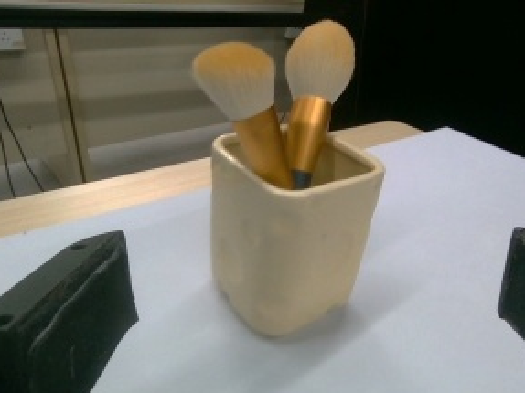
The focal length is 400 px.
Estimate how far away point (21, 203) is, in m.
0.384
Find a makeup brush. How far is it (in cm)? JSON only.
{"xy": [235, 68], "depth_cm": 17.3}
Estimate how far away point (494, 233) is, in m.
0.386
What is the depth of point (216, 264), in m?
0.266
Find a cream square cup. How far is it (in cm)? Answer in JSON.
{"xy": [288, 233], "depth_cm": 20.1}
